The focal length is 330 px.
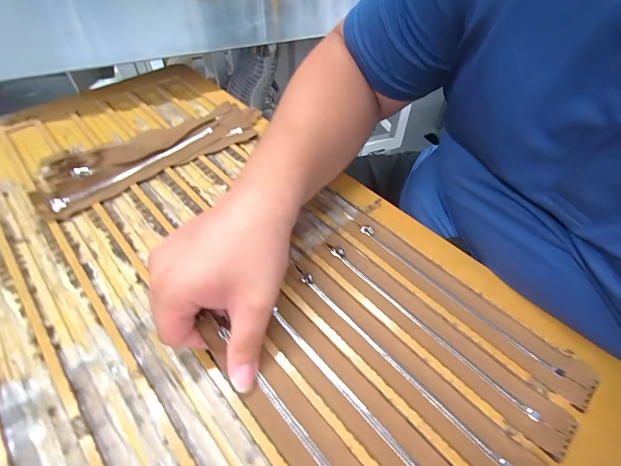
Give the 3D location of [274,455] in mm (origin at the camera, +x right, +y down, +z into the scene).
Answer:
(-22, 139, 206)

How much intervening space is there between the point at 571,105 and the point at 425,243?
0.152 meters

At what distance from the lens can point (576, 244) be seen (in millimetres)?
231

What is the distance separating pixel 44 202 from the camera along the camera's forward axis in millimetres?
329

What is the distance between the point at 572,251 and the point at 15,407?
40.2 cm

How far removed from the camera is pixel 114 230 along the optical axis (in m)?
0.323

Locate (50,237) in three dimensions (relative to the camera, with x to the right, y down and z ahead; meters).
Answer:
(-0.250, 0.004, 0.316)

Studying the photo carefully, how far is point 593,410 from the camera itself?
0.737 ft

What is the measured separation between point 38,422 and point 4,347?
0.071 meters

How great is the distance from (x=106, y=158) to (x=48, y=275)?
5.28 inches

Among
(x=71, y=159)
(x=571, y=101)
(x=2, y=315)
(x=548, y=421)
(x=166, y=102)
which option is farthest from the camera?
(x=166, y=102)

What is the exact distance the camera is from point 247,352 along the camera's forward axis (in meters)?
0.224

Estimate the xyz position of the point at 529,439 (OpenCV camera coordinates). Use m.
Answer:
(0.141, 0.133, 0.213)

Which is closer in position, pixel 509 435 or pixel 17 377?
pixel 509 435

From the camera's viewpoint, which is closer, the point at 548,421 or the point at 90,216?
the point at 548,421

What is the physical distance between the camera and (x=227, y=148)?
0.411 meters

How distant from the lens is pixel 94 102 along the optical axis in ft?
1.512

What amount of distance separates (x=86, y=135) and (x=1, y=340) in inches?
11.51

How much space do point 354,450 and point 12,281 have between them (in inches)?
12.20

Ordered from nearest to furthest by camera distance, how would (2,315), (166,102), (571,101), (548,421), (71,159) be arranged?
(571,101)
(548,421)
(2,315)
(71,159)
(166,102)

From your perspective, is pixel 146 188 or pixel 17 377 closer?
pixel 17 377

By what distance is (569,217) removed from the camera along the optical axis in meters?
0.223

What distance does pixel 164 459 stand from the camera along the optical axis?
20.7cm
